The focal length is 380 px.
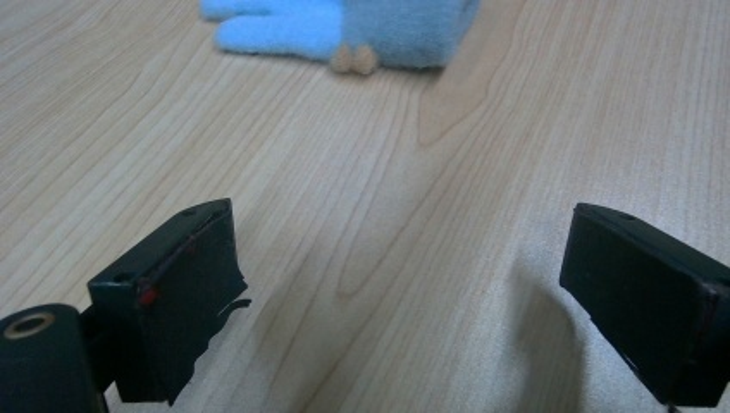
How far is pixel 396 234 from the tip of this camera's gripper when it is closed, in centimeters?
0.2

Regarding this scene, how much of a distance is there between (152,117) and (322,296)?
0.344 feet

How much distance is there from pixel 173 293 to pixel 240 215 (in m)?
0.059

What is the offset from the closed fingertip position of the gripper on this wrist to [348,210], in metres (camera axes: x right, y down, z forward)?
(-0.015, -0.006, 0.007)

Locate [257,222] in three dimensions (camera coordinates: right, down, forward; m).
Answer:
(-0.035, 0.005, 0.121)

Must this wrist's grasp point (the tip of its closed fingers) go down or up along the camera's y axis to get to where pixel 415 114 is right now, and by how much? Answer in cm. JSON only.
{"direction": "up", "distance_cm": 4.2}

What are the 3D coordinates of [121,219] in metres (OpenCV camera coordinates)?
(-0.083, 0.004, 0.127)

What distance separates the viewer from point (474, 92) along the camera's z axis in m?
0.141

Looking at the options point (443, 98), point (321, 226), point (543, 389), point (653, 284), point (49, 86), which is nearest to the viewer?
point (653, 284)

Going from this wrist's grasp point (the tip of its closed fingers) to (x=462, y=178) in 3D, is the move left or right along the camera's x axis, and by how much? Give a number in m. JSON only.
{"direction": "right", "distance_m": 0.022}

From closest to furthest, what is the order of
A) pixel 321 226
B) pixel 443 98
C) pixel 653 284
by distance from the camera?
pixel 653 284 → pixel 321 226 → pixel 443 98

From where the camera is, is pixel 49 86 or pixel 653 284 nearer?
pixel 653 284

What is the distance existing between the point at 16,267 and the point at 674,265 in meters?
0.176

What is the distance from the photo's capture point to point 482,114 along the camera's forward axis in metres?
0.135

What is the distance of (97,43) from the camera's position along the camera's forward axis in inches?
7.02

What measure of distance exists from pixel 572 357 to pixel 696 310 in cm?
4.2

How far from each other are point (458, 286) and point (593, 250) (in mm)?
36

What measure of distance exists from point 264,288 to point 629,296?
90 mm

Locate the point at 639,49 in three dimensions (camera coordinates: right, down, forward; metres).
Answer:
(0.107, -0.062, 0.145)

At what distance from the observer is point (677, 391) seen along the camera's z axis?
0.208 feet

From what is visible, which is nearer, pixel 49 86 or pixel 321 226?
pixel 321 226

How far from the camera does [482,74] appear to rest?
145 mm

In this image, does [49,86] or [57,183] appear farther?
[49,86]

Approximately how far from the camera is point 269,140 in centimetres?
13.8

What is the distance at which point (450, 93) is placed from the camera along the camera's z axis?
5.57 inches

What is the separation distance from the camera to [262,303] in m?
0.108

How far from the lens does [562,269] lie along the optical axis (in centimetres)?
10.2
